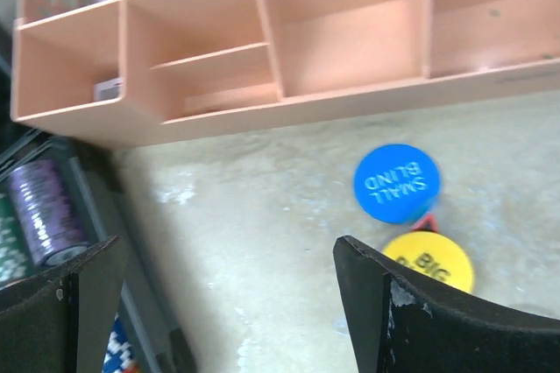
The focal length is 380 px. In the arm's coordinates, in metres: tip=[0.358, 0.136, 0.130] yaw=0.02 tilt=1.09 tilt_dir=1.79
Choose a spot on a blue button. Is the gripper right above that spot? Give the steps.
Blue button: at (395, 179)
Spot straight below the gripper: (294, 253)
Offset right in the picture ≈ 0.066 m
Offset up in the picture ≈ 0.046 m
Picture right, in the arm's axes = (cos(yaw), sin(yaw)) = (cos(0.02), sin(0.02)) = (1.000, 0.020)
Picture up, in the arm's axes = (-sin(yaw), cos(yaw)) = (-0.020, 1.000)
Move = offset right * picture right + offset up * picture up = 0.066 * (1.000, 0.020) + 0.046 * (-0.020, 1.000) = (0.065, 0.047) m
Goal = tip + move = (0.358, 0.136) + (0.065, 0.047) = (0.423, 0.183) m
Distance to move = sqrt(0.065^2 + 0.047^2) = 0.080 m
Lined up (within 0.02 m)? 0.080 >= 0.02, so no
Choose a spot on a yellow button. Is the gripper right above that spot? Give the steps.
Yellow button: at (421, 249)
Spot straight below the gripper: (294, 253)
Offset right in the picture ≈ 0.077 m
Offset up in the picture ≈ 0.001 m
Picture right, in the arm's axes = (cos(yaw), sin(yaw)) = (cos(0.02), sin(0.02)) = (1.000, 0.020)
Picture up, in the arm's axes = (-sin(yaw), cos(yaw)) = (-0.020, 1.000)
Move = offset right * picture right + offset up * picture up = 0.077 * (1.000, 0.020) + 0.001 * (-0.020, 1.000) = (0.077, 0.003) m
Goal = tip + move = (0.358, 0.136) + (0.077, 0.003) = (0.435, 0.139) m
Distance to move = sqrt(0.077^2 + 0.003^2) = 0.077 m
Lined up (within 0.02 m)? 0.077 >= 0.02, so no
